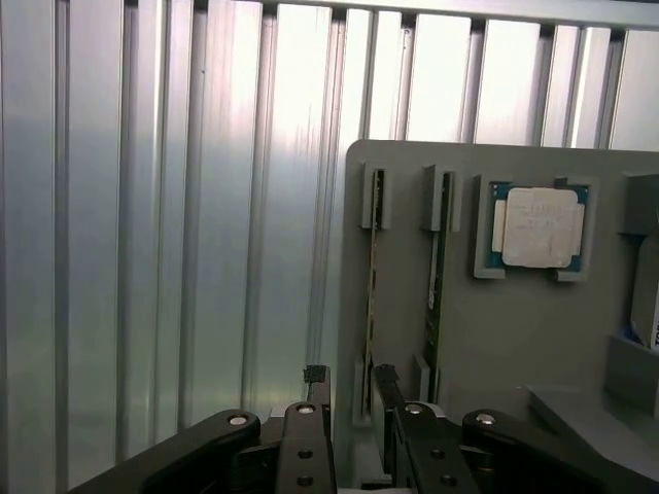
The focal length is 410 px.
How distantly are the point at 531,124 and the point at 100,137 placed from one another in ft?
0.838

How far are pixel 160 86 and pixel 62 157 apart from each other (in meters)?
0.074

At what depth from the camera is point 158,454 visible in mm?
84

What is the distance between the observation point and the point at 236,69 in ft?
0.772

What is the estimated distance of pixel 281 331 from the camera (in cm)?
24.9

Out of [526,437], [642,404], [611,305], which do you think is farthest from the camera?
[611,305]

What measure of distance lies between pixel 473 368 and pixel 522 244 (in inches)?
3.13

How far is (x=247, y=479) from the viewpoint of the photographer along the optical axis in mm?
95

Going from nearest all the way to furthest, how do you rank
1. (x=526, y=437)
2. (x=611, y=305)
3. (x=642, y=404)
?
(x=526, y=437) < (x=642, y=404) < (x=611, y=305)

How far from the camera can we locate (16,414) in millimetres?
258

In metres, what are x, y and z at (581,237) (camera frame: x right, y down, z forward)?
(0.139, -0.008, 0.221)

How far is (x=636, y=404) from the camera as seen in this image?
8.53 inches

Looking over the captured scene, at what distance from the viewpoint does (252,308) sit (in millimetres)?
248

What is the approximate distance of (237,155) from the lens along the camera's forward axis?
0.240 metres

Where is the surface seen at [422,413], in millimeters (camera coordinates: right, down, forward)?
(25, 42, 105)

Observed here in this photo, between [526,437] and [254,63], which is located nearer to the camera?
[526,437]

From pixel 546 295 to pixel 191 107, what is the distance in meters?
0.237

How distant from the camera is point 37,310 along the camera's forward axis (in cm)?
25.1

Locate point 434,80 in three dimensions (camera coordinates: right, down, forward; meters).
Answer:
(0.061, -0.100, 0.234)

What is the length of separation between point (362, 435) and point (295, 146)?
0.585 ft

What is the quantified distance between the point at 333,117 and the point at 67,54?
0.529 feet

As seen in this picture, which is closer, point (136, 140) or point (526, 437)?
point (526, 437)

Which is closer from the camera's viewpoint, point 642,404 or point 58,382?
point 642,404
